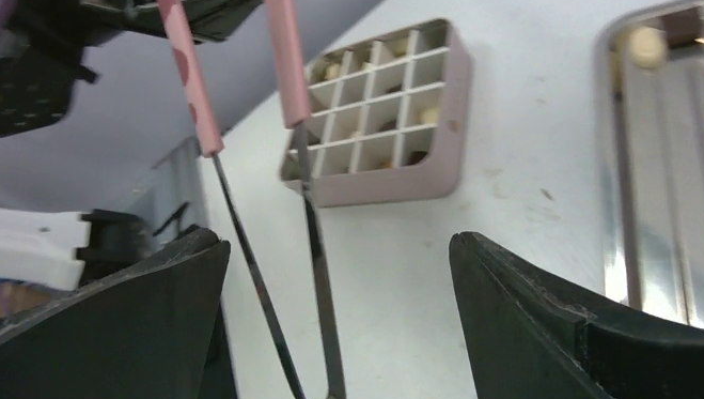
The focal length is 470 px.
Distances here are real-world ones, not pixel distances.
- How far is the spot at x=666, y=297 located from the spot at x=128, y=189? Round it. Use a full sentence.
- Measured point to point, the spot at x=666, y=297 and the spot at x=128, y=189 are 0.76 metres apart.
- Which one is more distant from the lens: the spot at x=128, y=189 or the spot at x=666, y=297? Use a full sentence.
- Seen from the camera, of the spot at x=128, y=189 and the spot at x=666, y=297 the further one is the spot at x=128, y=189.
- At what distance from the camera does the spot at x=176, y=214 appear? Round it. Use a full sentence.
- Relative to the camera, the spot at x=176, y=214 sits at a depth of 0.66 metres.
- Please verify whether the lens is less than 0.5 metres from the spot at x=676, y=57. Reply YES or NO.
- YES.
- What depth would a depth sensor at the camera report for the spot at x=138, y=284? Round it. Use a full sentence.
- Measured from the camera, the spot at x=138, y=284 is 0.10 metres away.
